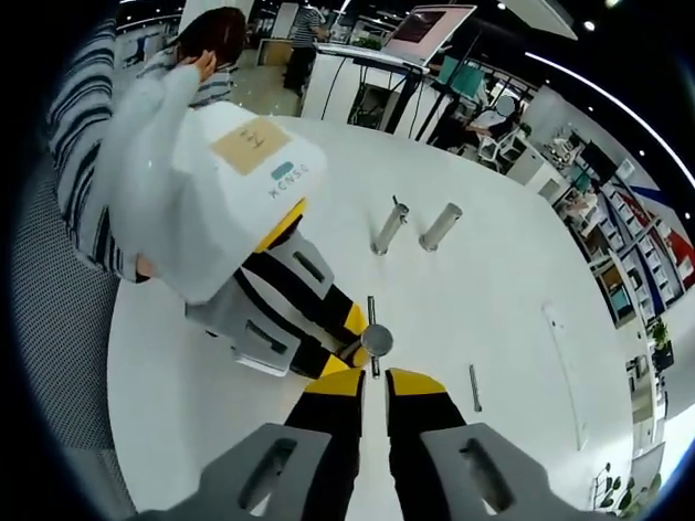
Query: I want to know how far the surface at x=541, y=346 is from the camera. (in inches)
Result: I'd estimate 9.4 inches.
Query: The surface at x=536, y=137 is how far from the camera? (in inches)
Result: Close to 125.4 inches.
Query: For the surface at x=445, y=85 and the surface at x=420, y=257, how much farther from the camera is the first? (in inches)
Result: Depth difference is 35.1 inches.
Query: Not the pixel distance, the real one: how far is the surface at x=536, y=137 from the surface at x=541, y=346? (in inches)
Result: Somewhere around 214.9 inches.
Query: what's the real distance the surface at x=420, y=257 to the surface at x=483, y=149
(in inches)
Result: Just about 94.0 inches.
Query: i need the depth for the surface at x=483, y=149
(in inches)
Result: It's roughly 75.2 inches from the lens.
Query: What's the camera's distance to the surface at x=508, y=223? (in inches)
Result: That's 16.0 inches.
